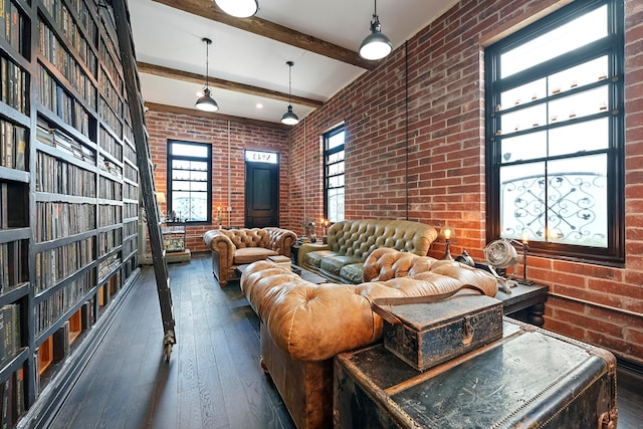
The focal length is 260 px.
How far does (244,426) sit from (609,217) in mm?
2697

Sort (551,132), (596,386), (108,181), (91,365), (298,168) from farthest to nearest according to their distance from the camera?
(298,168), (108,181), (551,132), (91,365), (596,386)

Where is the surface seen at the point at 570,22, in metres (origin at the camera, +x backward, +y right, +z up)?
(-2.06, 1.97, 1.52)

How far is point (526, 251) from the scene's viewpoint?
7.45 feet

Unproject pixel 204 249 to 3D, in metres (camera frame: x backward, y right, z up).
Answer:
(-6.20, -2.78, -0.83)

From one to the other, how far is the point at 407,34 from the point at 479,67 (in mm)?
1169

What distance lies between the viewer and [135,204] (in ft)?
13.1

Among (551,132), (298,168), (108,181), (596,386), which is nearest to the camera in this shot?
(596,386)

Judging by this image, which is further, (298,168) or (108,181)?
(298,168)

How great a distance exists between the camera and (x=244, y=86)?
180 inches

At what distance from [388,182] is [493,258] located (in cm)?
183

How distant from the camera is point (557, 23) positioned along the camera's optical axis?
83.5 inches

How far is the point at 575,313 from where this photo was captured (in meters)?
2.00

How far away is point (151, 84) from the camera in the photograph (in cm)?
460

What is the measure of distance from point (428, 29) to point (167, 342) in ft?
13.2

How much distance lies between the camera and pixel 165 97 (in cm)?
516

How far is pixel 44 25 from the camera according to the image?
4.73 ft

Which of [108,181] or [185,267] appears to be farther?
[185,267]

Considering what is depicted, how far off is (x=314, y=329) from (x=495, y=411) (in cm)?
52

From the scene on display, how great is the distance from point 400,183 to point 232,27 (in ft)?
9.18

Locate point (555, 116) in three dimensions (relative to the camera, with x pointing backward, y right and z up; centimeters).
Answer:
(-214, 192, 81)

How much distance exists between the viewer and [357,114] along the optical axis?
433cm
